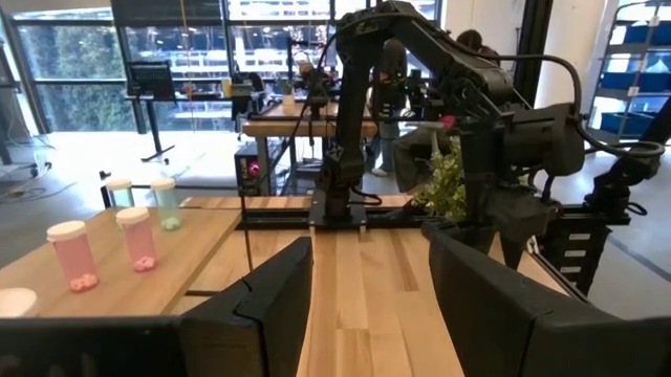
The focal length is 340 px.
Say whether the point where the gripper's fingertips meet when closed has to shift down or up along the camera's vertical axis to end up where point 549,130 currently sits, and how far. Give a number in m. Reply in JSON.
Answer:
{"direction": "up", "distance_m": 0.083}

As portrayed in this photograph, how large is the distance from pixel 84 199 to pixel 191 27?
230.5cm

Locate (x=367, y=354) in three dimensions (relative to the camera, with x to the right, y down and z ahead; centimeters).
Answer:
(3.6, 20.3, 42.2)

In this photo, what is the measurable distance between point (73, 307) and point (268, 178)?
2.00 m

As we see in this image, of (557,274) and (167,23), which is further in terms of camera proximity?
(167,23)

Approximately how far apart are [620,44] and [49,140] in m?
7.12

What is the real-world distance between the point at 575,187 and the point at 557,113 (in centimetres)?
358.6

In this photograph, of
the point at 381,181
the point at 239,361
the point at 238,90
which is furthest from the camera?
the point at 238,90

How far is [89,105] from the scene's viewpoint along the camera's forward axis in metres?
4.29

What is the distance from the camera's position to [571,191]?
3.19 m

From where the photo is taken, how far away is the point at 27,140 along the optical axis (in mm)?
3933

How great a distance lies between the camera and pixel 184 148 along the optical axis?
4.27 metres

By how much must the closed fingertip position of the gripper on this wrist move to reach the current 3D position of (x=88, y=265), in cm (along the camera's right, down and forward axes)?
(-23.8, 4.8, 19.6)

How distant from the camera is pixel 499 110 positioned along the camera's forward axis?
15.41 inches

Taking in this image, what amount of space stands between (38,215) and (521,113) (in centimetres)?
358.5

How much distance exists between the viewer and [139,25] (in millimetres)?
3978

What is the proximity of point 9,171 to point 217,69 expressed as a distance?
2.34 metres

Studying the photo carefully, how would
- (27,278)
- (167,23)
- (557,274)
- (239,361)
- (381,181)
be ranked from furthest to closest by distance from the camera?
(167,23) → (381,181) → (557,274) → (27,278) → (239,361)

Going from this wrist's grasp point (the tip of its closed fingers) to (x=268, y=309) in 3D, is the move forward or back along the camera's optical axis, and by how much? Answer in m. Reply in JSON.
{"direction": "back", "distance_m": 0.047}

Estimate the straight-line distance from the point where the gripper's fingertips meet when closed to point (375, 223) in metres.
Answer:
0.64

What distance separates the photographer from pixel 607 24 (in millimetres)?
3878

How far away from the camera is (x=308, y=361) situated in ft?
1.35

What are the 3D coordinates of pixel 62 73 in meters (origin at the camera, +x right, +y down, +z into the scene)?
(-3.426, -1.463, 4.156)

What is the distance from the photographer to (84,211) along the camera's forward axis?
2844 millimetres

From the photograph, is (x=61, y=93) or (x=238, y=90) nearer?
(x=238, y=90)

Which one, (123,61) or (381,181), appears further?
(123,61)

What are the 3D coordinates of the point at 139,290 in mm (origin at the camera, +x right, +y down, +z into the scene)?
(-182, 90, 308)
